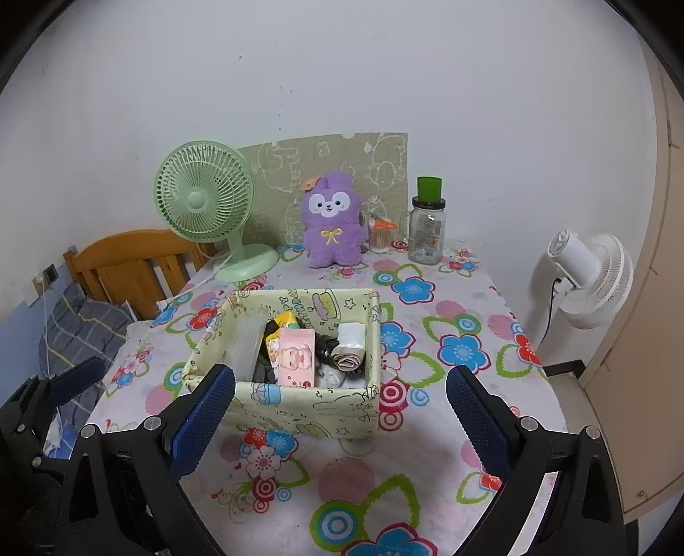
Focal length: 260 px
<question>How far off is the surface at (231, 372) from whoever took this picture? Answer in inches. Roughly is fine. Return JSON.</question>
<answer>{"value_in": 4}</answer>
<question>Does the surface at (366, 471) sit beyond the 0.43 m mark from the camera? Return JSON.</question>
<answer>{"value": false}</answer>
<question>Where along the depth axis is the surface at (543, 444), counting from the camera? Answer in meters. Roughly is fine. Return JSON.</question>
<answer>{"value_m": 0.05}</answer>
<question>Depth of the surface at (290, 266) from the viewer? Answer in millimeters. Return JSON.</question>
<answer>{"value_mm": 603}</answer>
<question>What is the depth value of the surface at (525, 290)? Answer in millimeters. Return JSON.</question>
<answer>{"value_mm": 716}</answer>
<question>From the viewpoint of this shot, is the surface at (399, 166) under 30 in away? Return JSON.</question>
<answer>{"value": true}</answer>
